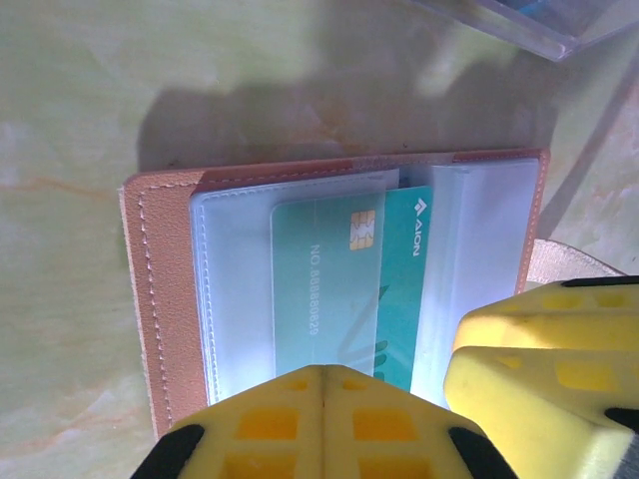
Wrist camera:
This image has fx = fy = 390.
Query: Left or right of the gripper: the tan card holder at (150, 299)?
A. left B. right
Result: A
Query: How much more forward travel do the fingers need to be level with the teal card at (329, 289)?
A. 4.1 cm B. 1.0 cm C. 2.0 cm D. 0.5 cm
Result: C
